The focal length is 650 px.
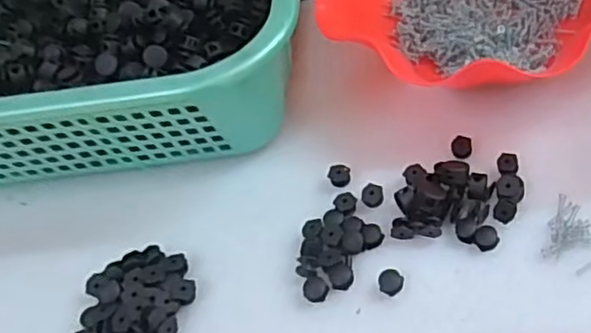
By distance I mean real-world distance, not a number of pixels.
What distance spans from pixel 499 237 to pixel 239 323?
0.156 m

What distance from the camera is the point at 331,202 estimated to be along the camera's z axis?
408 mm

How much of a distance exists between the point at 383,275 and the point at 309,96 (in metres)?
0.160

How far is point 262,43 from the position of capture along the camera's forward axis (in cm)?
37.1

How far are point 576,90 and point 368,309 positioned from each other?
0.663ft

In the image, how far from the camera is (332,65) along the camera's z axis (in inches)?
19.15

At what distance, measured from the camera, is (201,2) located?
518 mm

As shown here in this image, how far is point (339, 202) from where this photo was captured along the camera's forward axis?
40.3cm

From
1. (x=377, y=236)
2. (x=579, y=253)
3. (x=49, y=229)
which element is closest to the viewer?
(x=579, y=253)

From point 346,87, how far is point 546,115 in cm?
14.5

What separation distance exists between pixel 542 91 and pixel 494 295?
15.2cm

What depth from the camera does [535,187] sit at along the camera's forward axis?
376 mm

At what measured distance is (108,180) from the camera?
464mm

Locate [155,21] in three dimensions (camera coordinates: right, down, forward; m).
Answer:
(-0.095, -0.104, 0.499)

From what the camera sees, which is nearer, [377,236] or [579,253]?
[579,253]

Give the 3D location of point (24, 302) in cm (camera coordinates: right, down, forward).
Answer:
(-15.3, 8.0, 42.7)

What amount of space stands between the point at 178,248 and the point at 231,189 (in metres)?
0.049

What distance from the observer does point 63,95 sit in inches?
15.00

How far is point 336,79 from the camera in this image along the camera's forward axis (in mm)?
478

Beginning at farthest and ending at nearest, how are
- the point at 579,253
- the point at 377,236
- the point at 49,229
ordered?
1. the point at 49,229
2. the point at 377,236
3. the point at 579,253

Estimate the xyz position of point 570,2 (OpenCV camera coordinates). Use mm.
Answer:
(202, -122, 448)

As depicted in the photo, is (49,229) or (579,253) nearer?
(579,253)
